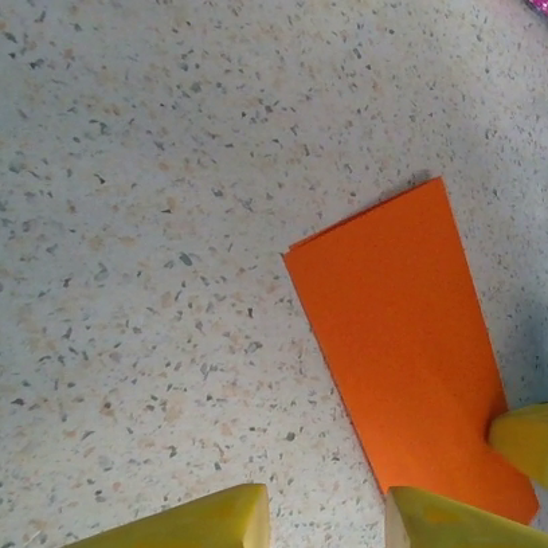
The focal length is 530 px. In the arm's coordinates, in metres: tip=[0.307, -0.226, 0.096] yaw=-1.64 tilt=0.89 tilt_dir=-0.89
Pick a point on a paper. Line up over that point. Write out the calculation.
Paper: at (407, 336)
Spot straight below the gripper: (140, 453)
Gap right in the image ≈ 0.119 m
Gap up in the image ≈ 0.040 m
Image right, in the arm's axes = (cos(yaw), sin(yaw)) = (cos(-1.64), sin(-1.64)) = (-0.069, -0.998)
Image up, in the arm's axes = (-sin(yaw), cos(yaw)) = (0.998, -0.069)
Move = gap right × image right + gap up × image up = 0.119 × (-0.069, -0.998) + 0.040 × (0.998, -0.069) = (0.032, -0.122) m
New position = tip + move = (0.307, -0.226) + (0.032, -0.122) = (0.339, -0.348) m
Length of the move = √(0.032² + (-0.122)²) = 0.126 m
Lined up before the move (within 0.02 m)? 0.126 ≥ 0.02, so no
